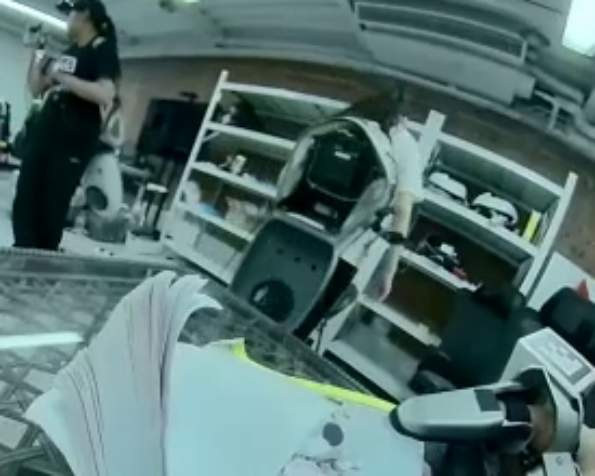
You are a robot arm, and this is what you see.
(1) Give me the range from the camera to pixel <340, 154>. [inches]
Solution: 51.7 in
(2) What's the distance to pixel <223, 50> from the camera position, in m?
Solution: 4.076 m
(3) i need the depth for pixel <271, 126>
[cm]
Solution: 367.3 cm
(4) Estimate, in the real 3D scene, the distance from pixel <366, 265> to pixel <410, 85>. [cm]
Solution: 192.5 cm
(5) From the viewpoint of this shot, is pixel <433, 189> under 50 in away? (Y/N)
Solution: N
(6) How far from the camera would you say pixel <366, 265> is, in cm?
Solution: 254.8 cm
